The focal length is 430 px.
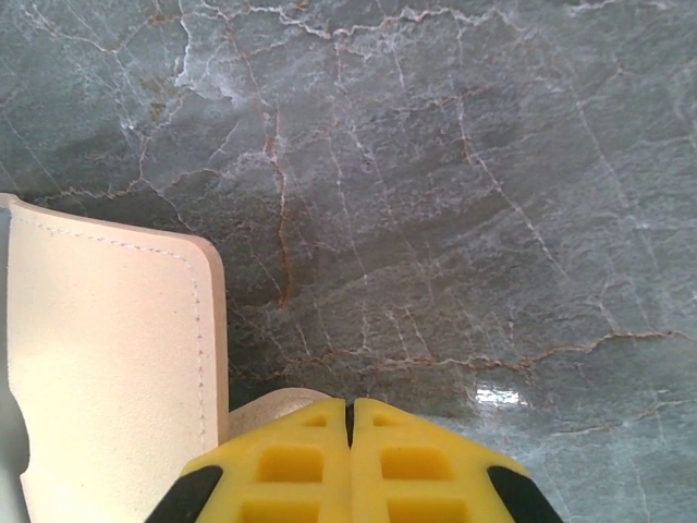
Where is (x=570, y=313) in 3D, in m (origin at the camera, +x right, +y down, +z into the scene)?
(0.045, 0.011, 0.087)

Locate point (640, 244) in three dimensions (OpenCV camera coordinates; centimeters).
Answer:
(5.5, -0.3, 8.1)

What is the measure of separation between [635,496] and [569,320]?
0.045m

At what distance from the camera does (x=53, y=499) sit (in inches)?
3.91

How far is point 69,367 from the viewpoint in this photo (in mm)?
90

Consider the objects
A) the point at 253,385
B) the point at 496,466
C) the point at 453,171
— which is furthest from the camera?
the point at 253,385

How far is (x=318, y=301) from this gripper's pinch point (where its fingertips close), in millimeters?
27

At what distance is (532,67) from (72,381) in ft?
0.367

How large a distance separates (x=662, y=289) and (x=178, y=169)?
0.340ft

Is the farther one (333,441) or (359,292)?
(359,292)

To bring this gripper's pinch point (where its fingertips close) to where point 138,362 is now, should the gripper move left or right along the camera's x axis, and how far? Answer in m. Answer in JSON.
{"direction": "left", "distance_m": 0.042}

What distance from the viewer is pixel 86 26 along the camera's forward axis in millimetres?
90

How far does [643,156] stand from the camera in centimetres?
7.7

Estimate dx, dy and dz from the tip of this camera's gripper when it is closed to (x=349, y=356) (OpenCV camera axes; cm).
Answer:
(-0.1, -1.2, 0.5)

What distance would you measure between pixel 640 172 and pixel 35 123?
0.425 feet

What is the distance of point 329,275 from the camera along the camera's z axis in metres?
0.094

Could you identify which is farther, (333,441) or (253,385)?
(253,385)

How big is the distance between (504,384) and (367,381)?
31 millimetres

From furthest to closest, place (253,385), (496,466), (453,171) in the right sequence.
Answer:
(253,385), (453,171), (496,466)

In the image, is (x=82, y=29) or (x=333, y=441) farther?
(x=82, y=29)

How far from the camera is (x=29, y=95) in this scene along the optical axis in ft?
0.316

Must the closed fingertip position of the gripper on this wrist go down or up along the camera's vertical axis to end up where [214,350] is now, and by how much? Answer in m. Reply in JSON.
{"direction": "up", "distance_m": 0.018}

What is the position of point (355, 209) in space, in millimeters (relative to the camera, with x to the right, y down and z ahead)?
(1, -10, 90)

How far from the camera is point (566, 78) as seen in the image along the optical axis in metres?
0.076

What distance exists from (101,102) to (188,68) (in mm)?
23

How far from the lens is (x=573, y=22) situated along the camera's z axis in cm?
7.4

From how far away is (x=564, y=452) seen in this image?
0.312ft
